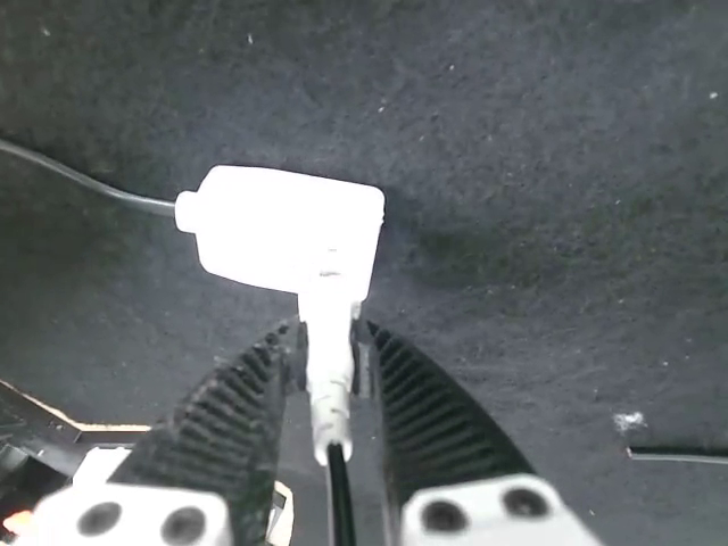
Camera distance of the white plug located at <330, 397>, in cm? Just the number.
11.7
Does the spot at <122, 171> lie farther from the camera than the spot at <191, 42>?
Yep
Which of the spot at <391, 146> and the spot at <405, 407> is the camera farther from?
spot at <391, 146>
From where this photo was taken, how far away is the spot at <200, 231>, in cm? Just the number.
14.5
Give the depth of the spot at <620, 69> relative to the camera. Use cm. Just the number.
11.4
